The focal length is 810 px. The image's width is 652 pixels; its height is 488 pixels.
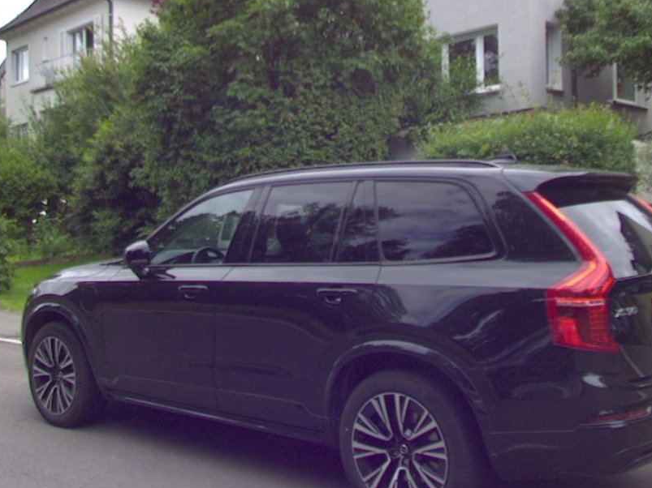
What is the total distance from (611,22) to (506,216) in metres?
13.8

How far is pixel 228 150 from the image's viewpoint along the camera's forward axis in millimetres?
12963

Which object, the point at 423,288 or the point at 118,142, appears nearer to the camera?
the point at 423,288

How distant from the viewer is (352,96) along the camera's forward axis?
13.1 metres

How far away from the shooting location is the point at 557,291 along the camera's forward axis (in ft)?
11.4

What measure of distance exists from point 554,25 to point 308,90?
7.60 metres

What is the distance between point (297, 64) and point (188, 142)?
2.29 metres

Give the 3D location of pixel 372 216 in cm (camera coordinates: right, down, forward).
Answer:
(24, -15, 426)

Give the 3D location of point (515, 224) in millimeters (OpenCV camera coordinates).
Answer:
(850, -84, 3694)

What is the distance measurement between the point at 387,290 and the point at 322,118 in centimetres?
908

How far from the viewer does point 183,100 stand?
1303cm

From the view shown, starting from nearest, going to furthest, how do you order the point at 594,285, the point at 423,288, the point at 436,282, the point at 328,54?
the point at 594,285 → the point at 436,282 → the point at 423,288 → the point at 328,54

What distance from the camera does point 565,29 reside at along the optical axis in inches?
681

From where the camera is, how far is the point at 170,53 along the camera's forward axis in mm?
13510

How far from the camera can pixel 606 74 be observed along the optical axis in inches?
751

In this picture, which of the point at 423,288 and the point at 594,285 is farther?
the point at 423,288

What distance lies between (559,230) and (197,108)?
410 inches

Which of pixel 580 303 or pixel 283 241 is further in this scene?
pixel 283 241

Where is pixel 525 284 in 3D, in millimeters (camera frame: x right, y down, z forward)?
(860, 166, 3560)

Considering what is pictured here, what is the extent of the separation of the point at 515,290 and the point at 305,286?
1.11 m

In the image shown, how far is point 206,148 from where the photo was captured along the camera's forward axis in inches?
516

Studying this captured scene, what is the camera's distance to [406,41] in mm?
13837

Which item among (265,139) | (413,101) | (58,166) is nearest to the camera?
(265,139)
